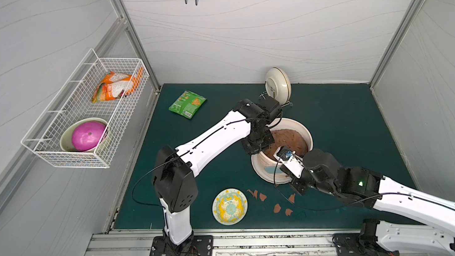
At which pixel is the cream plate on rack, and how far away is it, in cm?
(277, 84), 101.1 cm
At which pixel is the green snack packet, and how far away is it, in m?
(188, 103), 1.120 m
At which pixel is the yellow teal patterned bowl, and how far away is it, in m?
(229, 206), 0.827 m
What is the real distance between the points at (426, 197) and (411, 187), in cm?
2.9
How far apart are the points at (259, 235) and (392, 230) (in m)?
0.407
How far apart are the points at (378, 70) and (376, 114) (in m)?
0.233
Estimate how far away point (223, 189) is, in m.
0.818
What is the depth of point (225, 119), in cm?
55.3
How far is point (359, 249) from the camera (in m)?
0.738
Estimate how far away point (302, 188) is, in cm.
63.4
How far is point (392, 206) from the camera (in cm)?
47.9
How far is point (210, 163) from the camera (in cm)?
52.0
